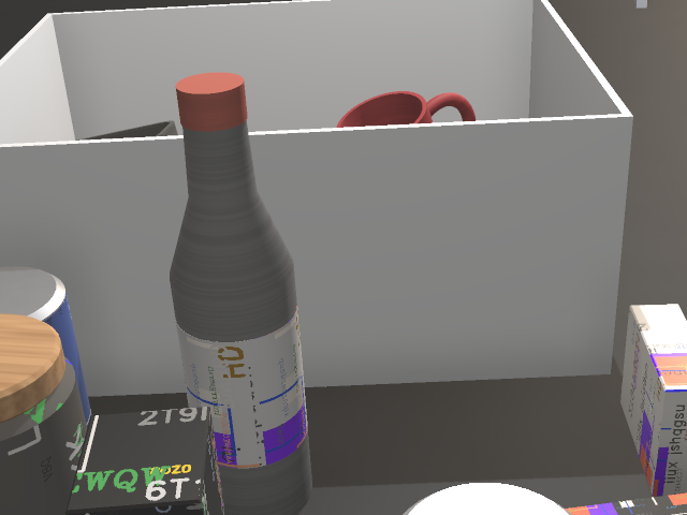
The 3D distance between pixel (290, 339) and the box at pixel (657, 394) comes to 19 cm.
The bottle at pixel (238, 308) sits 46 cm from the camera.
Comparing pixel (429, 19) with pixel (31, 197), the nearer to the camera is pixel (31, 197).
